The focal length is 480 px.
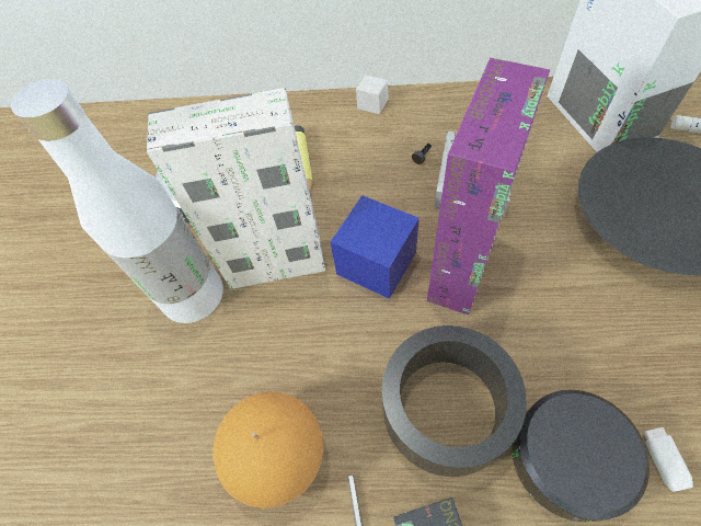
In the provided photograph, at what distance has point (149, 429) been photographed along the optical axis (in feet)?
1.30

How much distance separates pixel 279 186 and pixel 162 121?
8.7 centimetres

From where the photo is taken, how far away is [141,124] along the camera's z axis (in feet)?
1.91

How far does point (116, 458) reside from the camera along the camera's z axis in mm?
385

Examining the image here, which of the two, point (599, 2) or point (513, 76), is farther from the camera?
point (599, 2)

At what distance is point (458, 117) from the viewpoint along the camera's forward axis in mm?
550

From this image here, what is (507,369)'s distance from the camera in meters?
0.35

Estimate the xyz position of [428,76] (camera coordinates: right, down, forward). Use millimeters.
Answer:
(153, -365, 946)

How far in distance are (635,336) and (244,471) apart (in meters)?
0.33

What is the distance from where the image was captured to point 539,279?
43.9 cm

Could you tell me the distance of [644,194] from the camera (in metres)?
0.47

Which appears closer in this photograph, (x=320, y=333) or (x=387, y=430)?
(x=387, y=430)

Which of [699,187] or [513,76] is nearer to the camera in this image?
[513,76]

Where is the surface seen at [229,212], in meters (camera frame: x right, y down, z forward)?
(-0.090, -0.038, 0.361)

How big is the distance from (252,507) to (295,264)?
0.652 ft

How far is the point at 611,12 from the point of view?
0.43m

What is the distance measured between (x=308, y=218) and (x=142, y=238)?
4.83 inches
